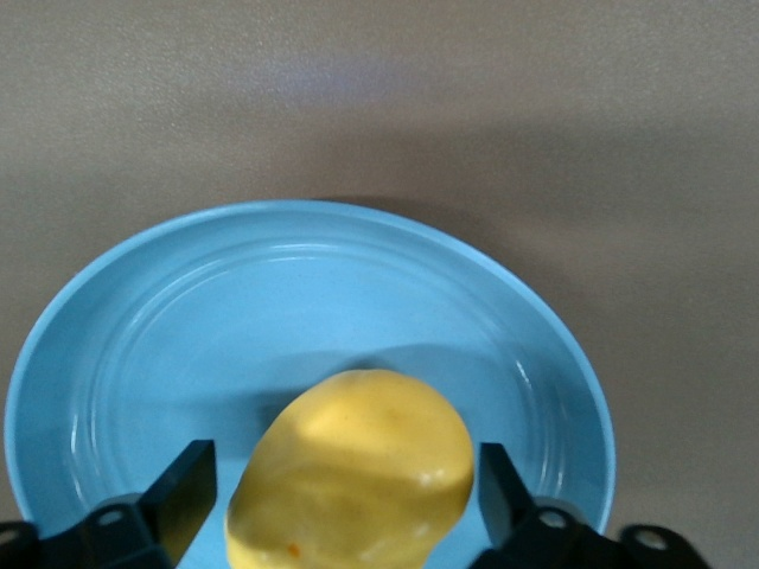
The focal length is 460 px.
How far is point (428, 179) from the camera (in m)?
0.146
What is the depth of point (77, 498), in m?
0.167
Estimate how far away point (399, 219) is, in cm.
12.3
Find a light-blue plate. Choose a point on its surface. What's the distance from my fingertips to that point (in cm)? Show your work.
Where the fingertips would meet: pixel (352, 453), depth ≈ 16.4 cm
Light-blue plate: pixel (193, 331), depth ≈ 15.4 cm
Ahead = object depth − fingertip depth = 15.4 − 16.4 = -1.0 cm
Right of the fingertips ≈ -5.3 cm
Down from the fingertips ≈ -4.5 cm
Straight-line distance = √(ahead² + right² + down²) = √((-1.0)² + (-5.3)² + (-4.5)²) = 7.0 cm
